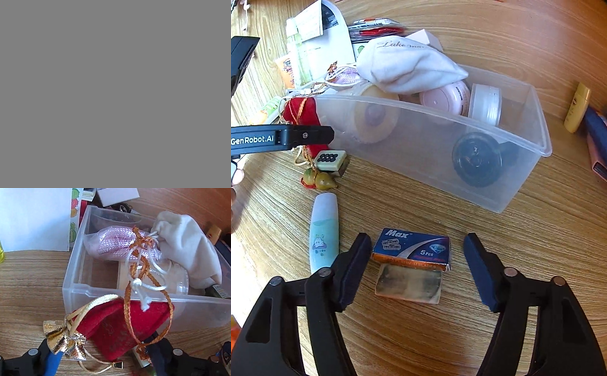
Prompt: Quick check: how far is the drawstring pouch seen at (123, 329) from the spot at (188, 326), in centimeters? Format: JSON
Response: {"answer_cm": 10.9}

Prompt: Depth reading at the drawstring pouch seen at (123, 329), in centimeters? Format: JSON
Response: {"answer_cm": 8.5}

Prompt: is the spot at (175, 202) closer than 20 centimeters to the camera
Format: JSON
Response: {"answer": false}

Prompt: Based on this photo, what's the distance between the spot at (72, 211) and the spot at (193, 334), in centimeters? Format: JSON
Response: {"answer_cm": 25.4}

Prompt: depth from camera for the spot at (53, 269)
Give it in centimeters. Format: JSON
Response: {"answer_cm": 18.2}

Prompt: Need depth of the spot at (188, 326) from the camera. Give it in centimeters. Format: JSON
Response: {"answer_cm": 14.6}

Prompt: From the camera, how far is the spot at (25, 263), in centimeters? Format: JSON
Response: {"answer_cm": 17.7}

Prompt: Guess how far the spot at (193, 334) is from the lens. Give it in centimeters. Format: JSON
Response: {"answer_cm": 15.8}

